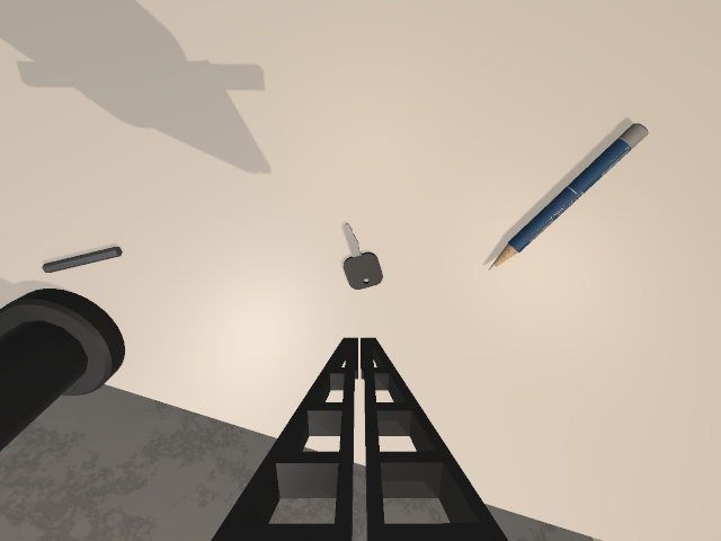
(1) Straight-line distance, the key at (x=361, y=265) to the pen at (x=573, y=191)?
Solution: 14.5 cm.
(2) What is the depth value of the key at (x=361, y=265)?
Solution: 26.1 cm.
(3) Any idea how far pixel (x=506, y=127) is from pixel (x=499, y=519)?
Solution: 81.0 cm.
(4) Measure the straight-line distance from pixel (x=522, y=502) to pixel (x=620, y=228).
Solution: 28.2 cm.
